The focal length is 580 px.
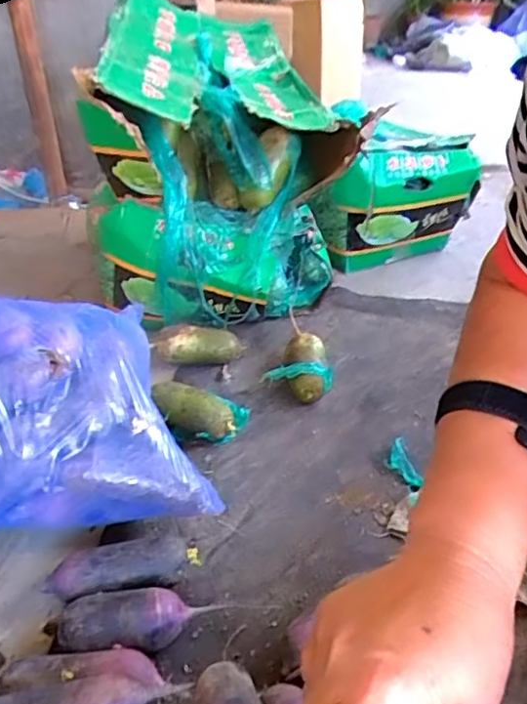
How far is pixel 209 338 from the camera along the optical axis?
3.076 ft

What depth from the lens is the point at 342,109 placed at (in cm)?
112.3

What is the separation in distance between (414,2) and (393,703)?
2.69 meters

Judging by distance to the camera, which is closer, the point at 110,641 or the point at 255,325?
the point at 110,641

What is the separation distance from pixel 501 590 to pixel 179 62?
795mm

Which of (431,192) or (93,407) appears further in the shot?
(431,192)

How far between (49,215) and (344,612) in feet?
3.78

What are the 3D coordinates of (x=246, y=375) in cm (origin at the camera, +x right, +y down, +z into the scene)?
(-2.8, 3.9, 95.4)

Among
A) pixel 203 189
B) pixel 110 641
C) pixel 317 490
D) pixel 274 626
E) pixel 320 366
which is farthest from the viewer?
pixel 203 189

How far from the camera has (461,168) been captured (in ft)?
3.62

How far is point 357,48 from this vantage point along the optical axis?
1.98 m

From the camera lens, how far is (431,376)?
3.094 feet

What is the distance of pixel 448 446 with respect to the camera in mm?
321

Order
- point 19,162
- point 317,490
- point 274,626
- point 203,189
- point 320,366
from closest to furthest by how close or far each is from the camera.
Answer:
point 274,626 → point 317,490 → point 320,366 → point 203,189 → point 19,162

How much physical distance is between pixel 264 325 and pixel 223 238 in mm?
185

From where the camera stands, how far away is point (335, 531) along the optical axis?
28.33 inches

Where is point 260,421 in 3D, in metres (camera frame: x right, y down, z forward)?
(-0.005, 0.104, 0.870)

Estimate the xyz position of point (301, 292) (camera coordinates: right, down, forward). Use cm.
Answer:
(6.6, -10.3, 101.4)

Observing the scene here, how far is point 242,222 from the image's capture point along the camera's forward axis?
0.92 m

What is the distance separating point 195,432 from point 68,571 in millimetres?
258

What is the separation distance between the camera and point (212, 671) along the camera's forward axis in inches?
20.35

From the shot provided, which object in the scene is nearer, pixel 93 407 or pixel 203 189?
pixel 93 407

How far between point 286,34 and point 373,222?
655 mm
